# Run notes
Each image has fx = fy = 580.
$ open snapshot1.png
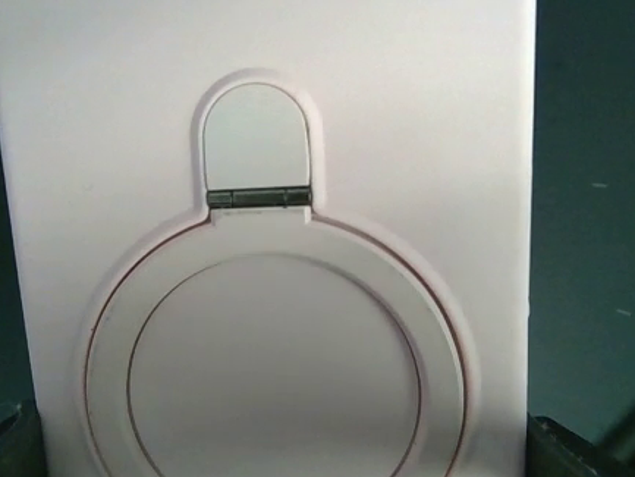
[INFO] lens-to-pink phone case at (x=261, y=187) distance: 8 cm
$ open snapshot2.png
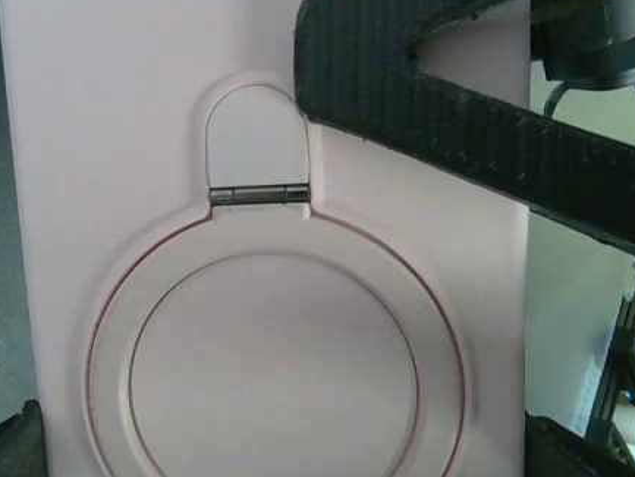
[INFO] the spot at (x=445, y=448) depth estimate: 8 cm
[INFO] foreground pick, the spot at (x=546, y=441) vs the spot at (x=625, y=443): the spot at (x=546, y=441)
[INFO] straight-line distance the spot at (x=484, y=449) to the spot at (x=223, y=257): 5 cm
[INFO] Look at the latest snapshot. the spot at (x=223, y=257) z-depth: 8 cm
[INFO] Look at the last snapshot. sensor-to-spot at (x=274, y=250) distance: 8 cm
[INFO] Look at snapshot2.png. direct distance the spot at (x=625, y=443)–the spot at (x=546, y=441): 69 cm
